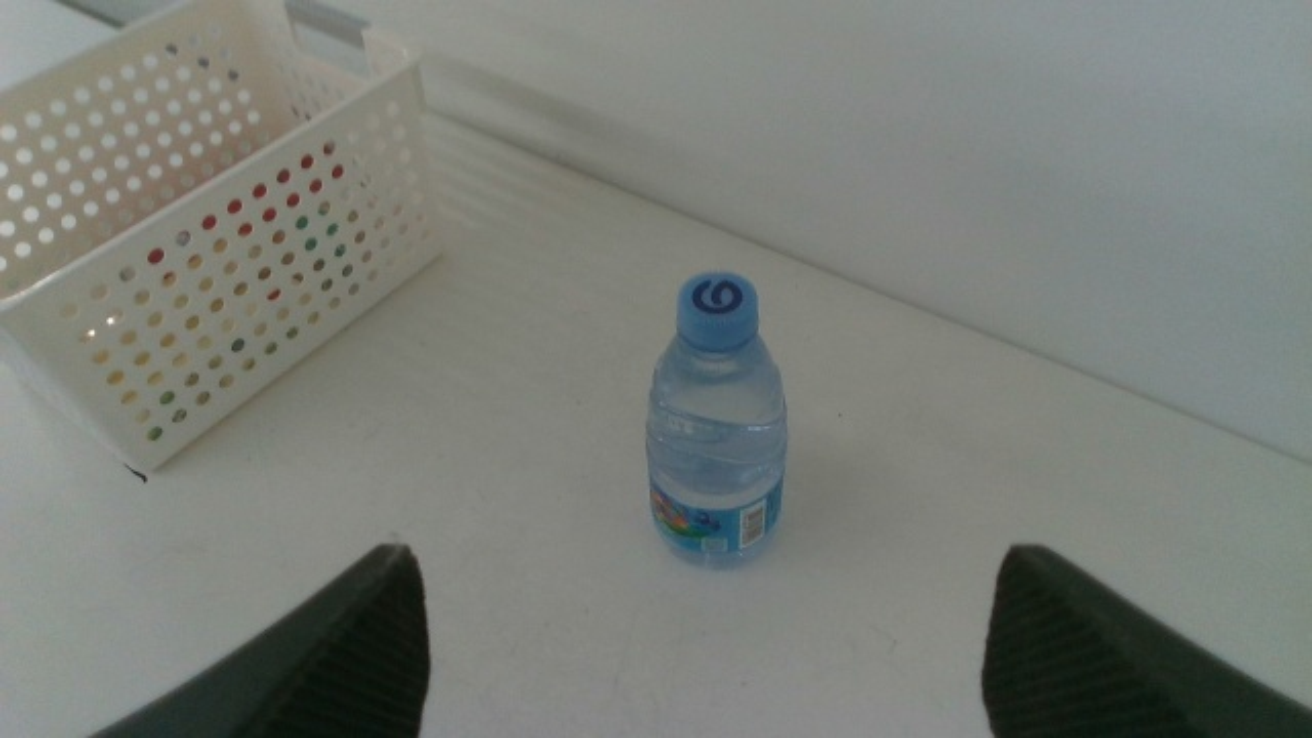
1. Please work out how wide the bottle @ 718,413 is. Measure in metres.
0.057 metres
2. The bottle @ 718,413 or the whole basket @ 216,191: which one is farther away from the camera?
The whole basket
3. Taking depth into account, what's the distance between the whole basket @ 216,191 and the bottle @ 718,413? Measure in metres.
0.273 metres
